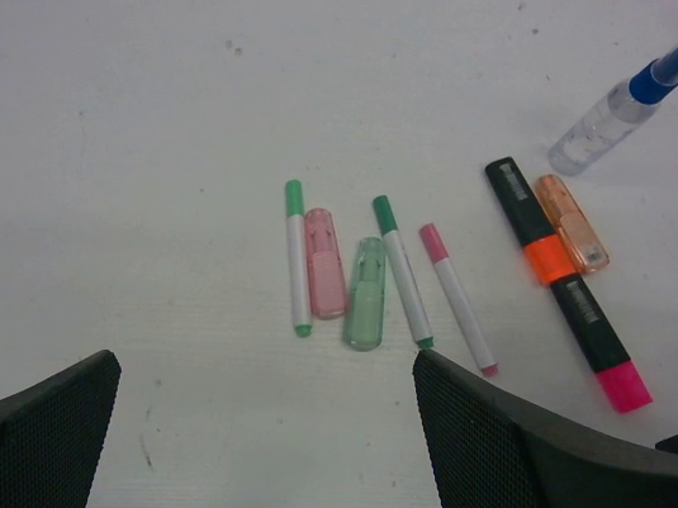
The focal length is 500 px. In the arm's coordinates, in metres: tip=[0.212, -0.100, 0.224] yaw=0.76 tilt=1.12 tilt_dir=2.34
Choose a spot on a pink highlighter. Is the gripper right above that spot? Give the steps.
Pink highlighter: pixel (326, 276)
Spot straight below the gripper: (276, 421)
Offset right in the image ≈ 0.038 m
Offset up in the image ≈ 0.104 m
Image right, in the arm's axes = (cos(yaw), sin(yaw)) = (cos(0.76), sin(0.76)) = (0.725, 0.689)
Image up, in the arm's axes = (-sin(yaw), cos(yaw)) = (-0.689, 0.725)
Move = offset right × image right + offset up × image up = 0.038 × (0.725, 0.689) + 0.104 × (-0.689, 0.725) = (-0.044, 0.102) m
Target = tip + move = (0.212, -0.100) + (-0.044, 0.102) = (0.168, 0.002) m
Length of the move = √((-0.044)² + 0.102²) = 0.111 m
Lined up (within 0.02 m)? 0.111 ≥ 0.02, so no
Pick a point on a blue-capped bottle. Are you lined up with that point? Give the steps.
Blue-capped bottle: pixel (633, 99)
Spot straight below the gripper: (276, 421)
Offset right in the image ≈ 0.233 m
Offset up in the image ≈ 0.197 m
Image right, in the arm's axes = (cos(yaw), sin(yaw)) = (cos(0.76), sin(0.76)) = (0.725, 0.689)
Image up, in the arm's axes = (-sin(yaw), cos(yaw)) = (-0.689, 0.725)
Move = offset right × image right + offset up × image up = 0.233 × (0.725, 0.689) + 0.197 × (-0.689, 0.725) = (0.033, 0.303) m
Target = tip + move = (0.212, -0.100) + (0.033, 0.303) = (0.245, 0.203) m
Length of the move = √(0.033² + 0.303²) = 0.305 m
Lined up (within 0.02 m)? 0.305 ≥ 0.02, so no
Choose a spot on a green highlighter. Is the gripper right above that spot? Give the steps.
Green highlighter: pixel (365, 311)
Spot straight below the gripper: (276, 421)
Offset right in the image ≈ 0.066 m
Offset up in the image ≈ 0.078 m
Image right, in the arm's axes = (cos(yaw), sin(yaw)) = (cos(0.76), sin(0.76)) = (0.725, 0.689)
Image up, in the arm's axes = (-sin(yaw), cos(yaw)) = (-0.689, 0.725)
Move = offset right × image right + offset up × image up = 0.066 × (0.725, 0.689) + 0.078 × (-0.689, 0.725) = (-0.006, 0.102) m
Target = tip + move = (0.212, -0.100) + (-0.006, 0.102) = (0.206, 0.002) m
Length of the move = √((-0.006)² + 0.102²) = 0.102 m
Lined up (within 0.02 m)? 0.102 ≥ 0.02, so no
